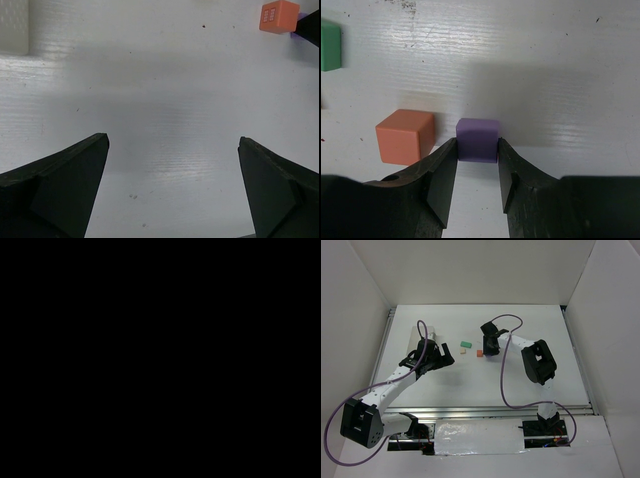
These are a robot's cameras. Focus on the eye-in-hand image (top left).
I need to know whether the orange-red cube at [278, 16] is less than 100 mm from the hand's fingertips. No.
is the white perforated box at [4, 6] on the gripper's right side No.
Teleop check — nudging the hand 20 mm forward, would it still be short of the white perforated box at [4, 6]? Yes.
